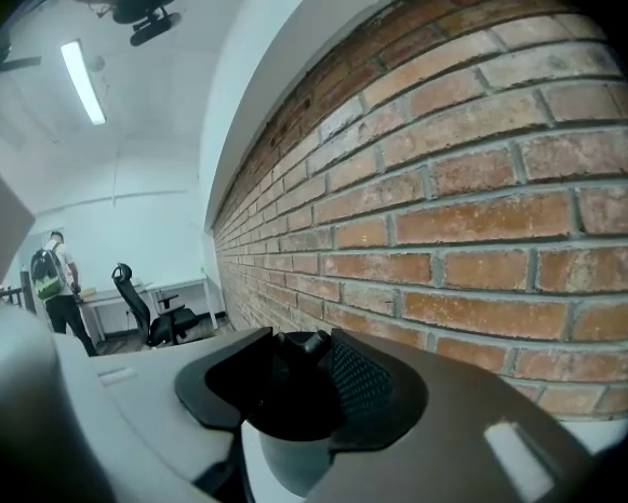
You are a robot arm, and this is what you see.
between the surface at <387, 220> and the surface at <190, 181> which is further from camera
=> It's the surface at <190, 181>.
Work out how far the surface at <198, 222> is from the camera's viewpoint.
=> Roughly 2.145 metres.
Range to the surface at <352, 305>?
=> 0.310 metres or so.
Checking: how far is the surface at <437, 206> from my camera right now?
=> Approximately 0.178 metres.
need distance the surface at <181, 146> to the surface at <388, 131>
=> Looks like 3.261 metres.
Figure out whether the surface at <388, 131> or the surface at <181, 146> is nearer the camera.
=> The surface at <388, 131> is nearer.
